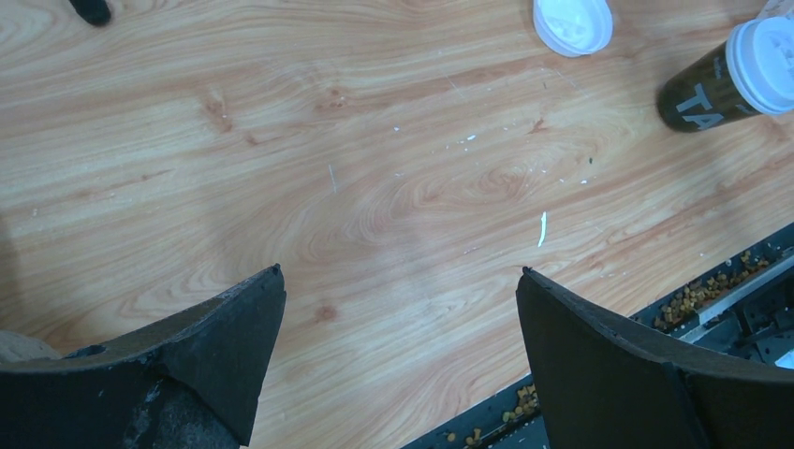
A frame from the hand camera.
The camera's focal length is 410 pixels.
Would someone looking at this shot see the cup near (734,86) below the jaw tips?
No.
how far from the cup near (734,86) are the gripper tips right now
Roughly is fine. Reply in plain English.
Distance from the claw tips to the cup near (734,86) is estimated at 39 cm.
